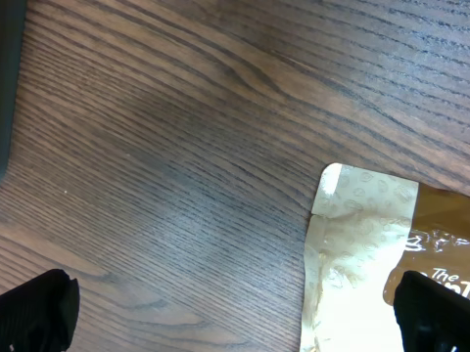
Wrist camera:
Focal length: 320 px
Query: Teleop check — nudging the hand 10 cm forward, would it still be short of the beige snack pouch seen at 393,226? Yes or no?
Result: no
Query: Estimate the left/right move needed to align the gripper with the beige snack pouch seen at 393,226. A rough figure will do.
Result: right: 0.08 m
